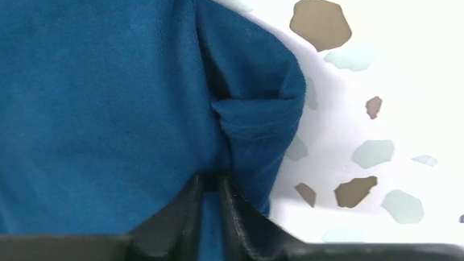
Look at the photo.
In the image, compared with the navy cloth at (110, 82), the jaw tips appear lower.
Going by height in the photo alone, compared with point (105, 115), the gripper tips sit lower.
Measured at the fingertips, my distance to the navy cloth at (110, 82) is 6 cm.
